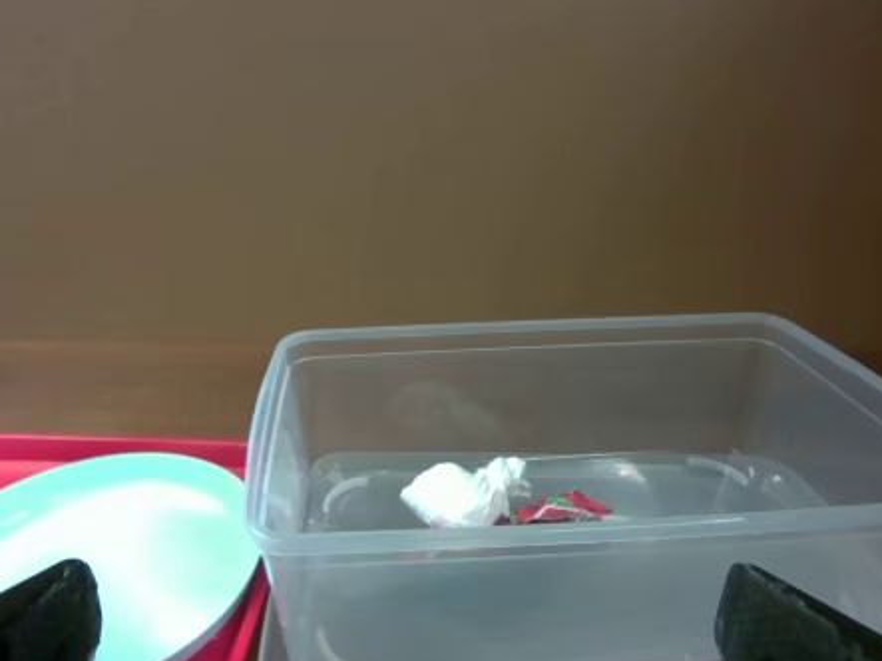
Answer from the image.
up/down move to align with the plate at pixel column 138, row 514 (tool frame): down 176 mm
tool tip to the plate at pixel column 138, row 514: 339 mm
